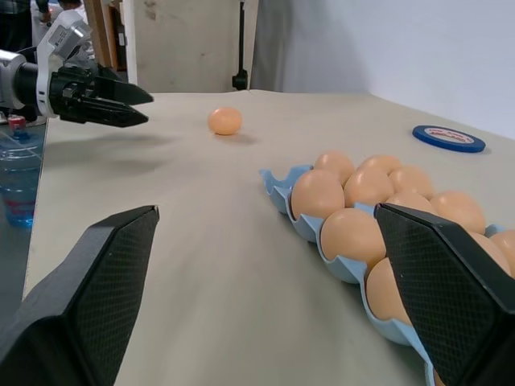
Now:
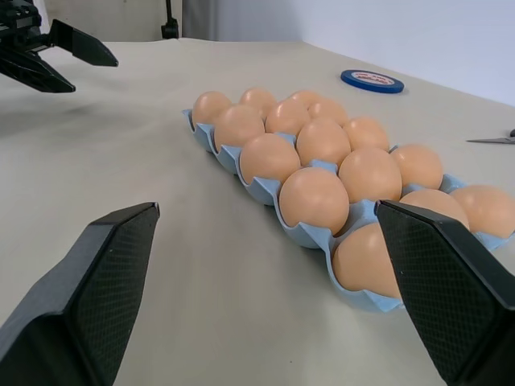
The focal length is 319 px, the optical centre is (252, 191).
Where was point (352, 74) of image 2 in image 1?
[425, 130]
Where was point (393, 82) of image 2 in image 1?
[472, 140]
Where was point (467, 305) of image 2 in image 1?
on the gripper
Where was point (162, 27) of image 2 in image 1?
[233, 77]
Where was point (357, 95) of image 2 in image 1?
[432, 154]
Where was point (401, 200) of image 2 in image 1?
hidden
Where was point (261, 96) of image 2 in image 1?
[338, 160]
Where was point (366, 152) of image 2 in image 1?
hidden
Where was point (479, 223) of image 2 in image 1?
out of view
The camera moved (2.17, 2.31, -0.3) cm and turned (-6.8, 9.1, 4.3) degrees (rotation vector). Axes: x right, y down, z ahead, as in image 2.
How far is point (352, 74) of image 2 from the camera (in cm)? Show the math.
In image 1: (425, 130)
Lens distortion: small
Without the rotation = (425, 130) rotated by (6.8, -9.1, -4.3) degrees = (362, 85)
Parallax in y = 85 − 74 = 11 px
Pixels from centre = 85 − 191 = -106 px
Depth = (focal length × move down − pixels from centre × move ahead) ÷ parallax = (319 × 2.31 − (-106) × (-0.3)) ÷ 11 = (736.89 − 31.8) ÷ 11 = 705.09 ÷ 11 = 64.1 cm
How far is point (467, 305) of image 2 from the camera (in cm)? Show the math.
In image 1: it moves with the camera, so can't triangulate
Depth ≈ 6.2 cm
